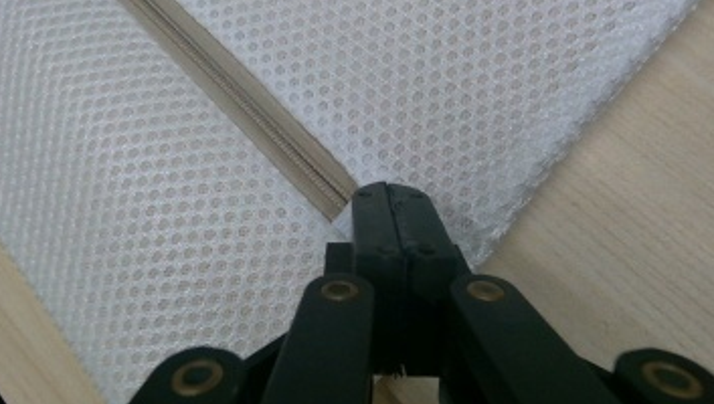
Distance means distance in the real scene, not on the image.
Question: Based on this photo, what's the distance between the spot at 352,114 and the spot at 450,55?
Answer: 1.2 inches.

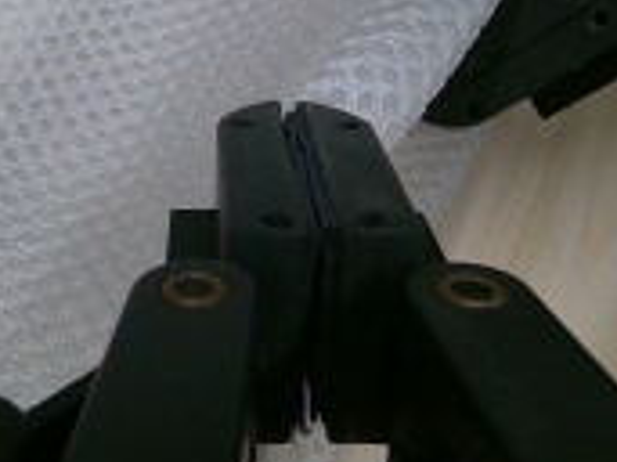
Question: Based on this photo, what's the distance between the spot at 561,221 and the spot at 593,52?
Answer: 1.8 inches.

